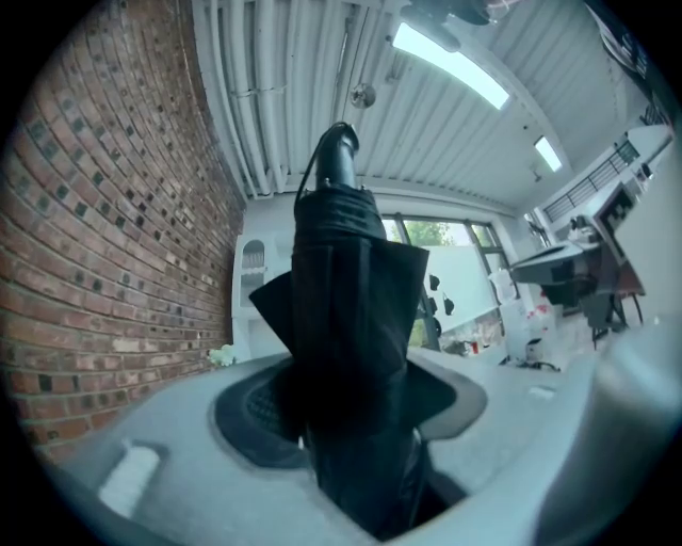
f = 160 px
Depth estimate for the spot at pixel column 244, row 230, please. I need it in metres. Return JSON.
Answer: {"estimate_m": 1.473}
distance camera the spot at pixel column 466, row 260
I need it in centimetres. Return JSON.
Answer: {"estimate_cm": 227.0}
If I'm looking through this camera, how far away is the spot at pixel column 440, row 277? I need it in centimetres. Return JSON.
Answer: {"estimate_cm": 204.9}
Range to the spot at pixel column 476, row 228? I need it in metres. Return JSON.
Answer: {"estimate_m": 2.669}
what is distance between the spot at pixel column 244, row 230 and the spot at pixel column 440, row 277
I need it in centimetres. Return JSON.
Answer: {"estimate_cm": 248.9}
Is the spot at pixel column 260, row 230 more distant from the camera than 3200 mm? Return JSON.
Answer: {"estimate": false}
